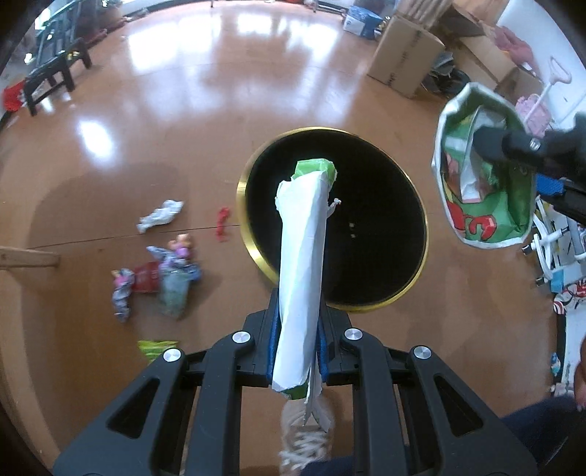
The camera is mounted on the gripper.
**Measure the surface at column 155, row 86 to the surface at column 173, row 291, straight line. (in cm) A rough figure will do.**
around 80 centimetres

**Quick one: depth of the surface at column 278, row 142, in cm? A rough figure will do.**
around 26 centimetres

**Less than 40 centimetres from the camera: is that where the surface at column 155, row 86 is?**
nope

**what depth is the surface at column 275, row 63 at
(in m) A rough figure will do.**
around 0.77 metres

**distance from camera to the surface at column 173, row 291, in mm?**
around 360 millimetres

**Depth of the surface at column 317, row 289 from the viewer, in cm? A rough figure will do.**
around 8 centimetres

